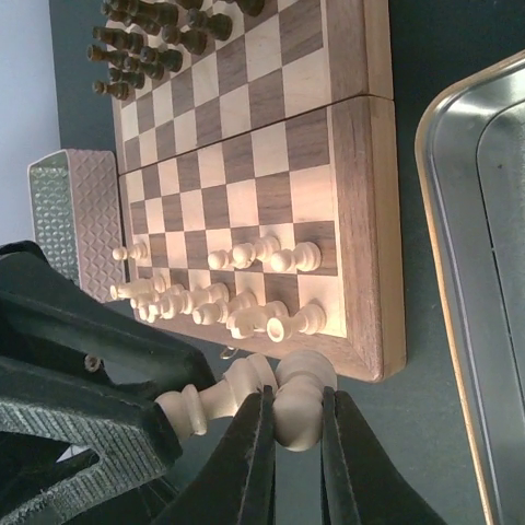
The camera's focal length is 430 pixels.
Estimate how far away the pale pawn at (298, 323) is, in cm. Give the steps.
True span ≈ 3.4 cm
Edge pixels: (268, 335), (325, 313)
Apparent span = sqrt((325 - 268)^2 + (335 - 313)^2) = 61 px
Distance from the camera = focal length * true span / apparent span = 430 * 3.4 / 61 = 24.0 cm
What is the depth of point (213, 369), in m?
0.372
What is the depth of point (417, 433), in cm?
23.0
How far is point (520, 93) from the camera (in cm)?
15.8
